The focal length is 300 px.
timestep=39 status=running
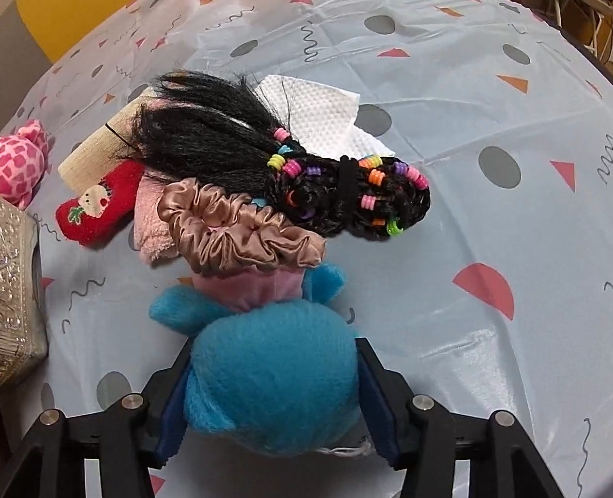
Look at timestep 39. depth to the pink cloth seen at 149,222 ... 141 millimeters
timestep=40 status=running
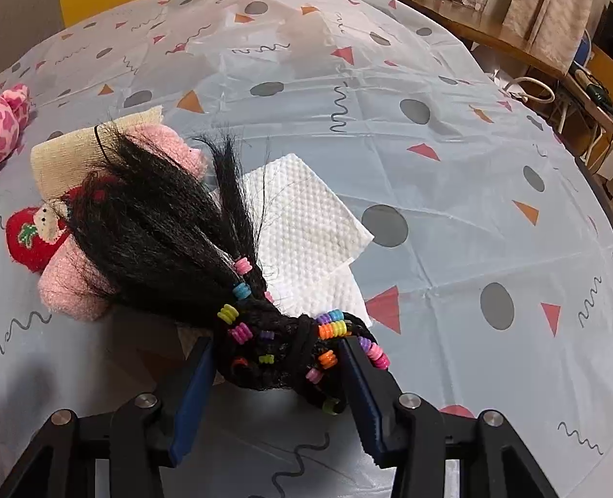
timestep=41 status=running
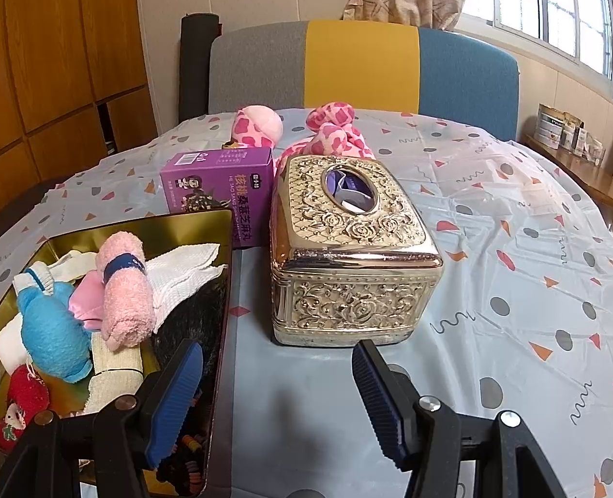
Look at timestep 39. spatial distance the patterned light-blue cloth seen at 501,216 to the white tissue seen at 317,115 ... 127 millimeters
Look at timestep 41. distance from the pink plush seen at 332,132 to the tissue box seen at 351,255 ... 175 millimeters
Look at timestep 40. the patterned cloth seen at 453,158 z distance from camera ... 218 millimeters
